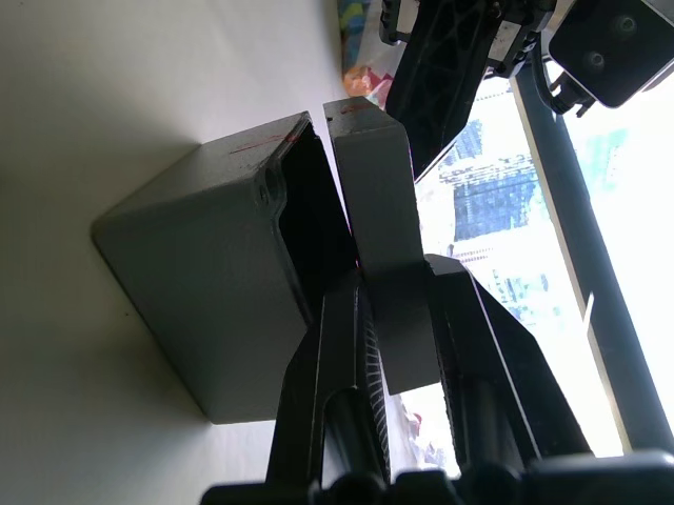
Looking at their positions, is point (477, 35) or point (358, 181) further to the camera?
point (477, 35)

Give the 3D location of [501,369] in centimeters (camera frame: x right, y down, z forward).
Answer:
(2.5, 1.8, 6.2)

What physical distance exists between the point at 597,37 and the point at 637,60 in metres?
0.017

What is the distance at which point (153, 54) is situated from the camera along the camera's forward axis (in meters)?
0.112

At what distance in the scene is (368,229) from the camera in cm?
8.8

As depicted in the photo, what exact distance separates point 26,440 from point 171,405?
3.4cm

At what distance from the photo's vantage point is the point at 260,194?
3.02 inches

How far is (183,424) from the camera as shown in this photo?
0.337ft

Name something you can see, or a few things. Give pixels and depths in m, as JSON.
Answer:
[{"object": "box", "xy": [200, 304], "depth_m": 0.092}, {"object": "lid", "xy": [380, 262], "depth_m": 0.090}]

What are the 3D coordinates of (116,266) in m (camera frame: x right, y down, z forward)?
(-0.047, 0.004, 0.087)

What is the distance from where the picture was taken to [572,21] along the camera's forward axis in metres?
0.156

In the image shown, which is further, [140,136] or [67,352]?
[140,136]

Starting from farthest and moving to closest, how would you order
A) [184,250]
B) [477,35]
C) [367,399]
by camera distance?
[477,35]
[184,250]
[367,399]

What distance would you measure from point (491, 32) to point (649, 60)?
0.205ft

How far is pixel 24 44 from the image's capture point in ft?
0.243

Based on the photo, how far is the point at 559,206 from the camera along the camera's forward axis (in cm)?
72.2

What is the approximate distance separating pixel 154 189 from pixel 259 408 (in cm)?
6.0

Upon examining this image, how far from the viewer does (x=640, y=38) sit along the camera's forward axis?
14.4 centimetres
